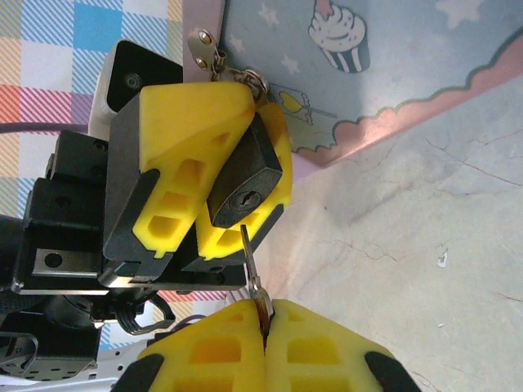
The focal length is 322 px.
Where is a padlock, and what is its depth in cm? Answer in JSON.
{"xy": [245, 183], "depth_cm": 9.9}
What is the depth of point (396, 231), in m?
0.21
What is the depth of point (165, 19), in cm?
66.9
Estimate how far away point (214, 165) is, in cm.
10.3
